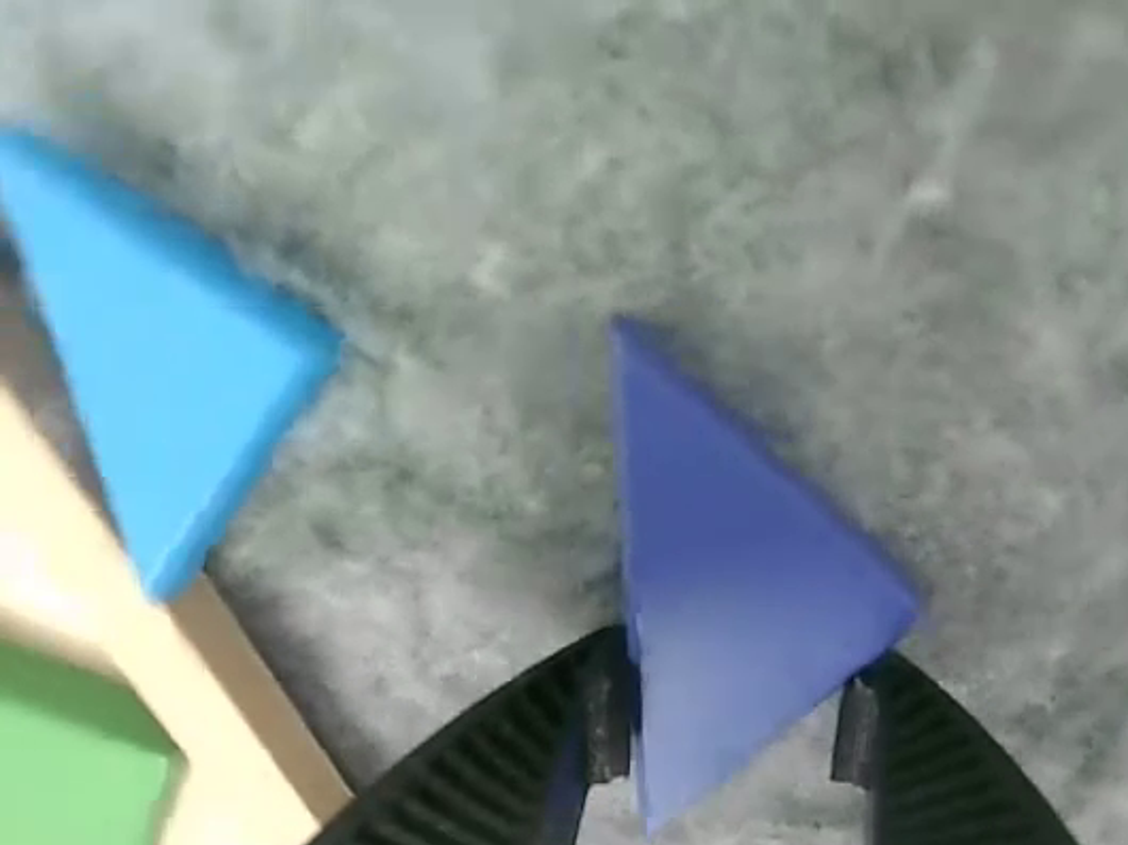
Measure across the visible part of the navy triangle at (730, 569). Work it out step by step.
True size ~ 3.0 cm
Endpoints: (625, 576), (895, 560)
Size in the image = sqrt((895 - 625)**2 + (576 - 560)**2) = 270 px
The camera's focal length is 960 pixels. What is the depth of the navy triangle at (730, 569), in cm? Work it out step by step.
Distance from the camera = focal length * true size / size in the image = 960 * 3.0 / 270 = 10.7 cm
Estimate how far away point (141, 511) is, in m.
0.10
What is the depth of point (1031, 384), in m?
0.10
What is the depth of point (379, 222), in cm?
9.7
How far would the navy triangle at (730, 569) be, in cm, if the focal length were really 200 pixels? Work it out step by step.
Distance from the camera = focal length * true size / size in the image = 200 * 3.0 / 270 = 2.2 cm
